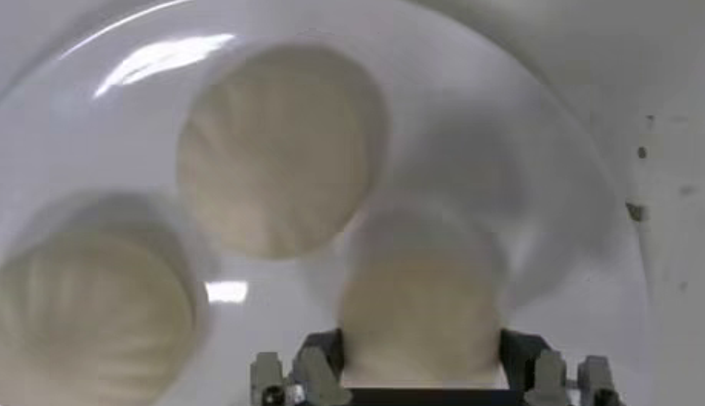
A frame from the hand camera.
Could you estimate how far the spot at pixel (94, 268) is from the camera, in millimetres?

225 mm

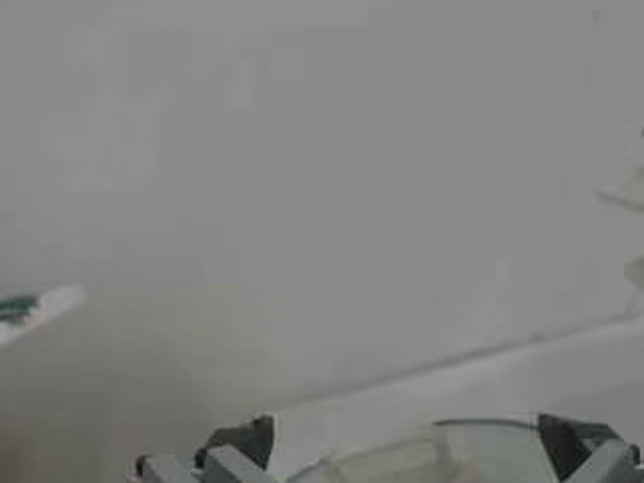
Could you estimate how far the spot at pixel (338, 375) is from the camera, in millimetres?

756 mm

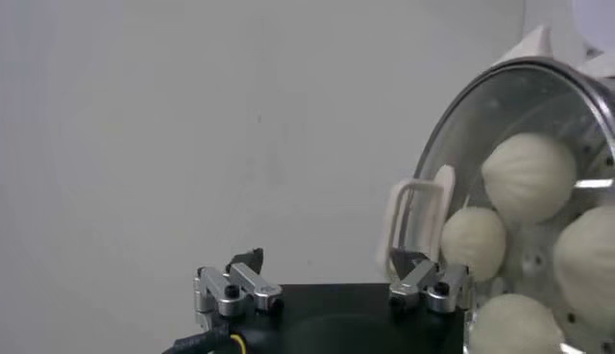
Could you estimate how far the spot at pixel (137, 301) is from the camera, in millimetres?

516 mm

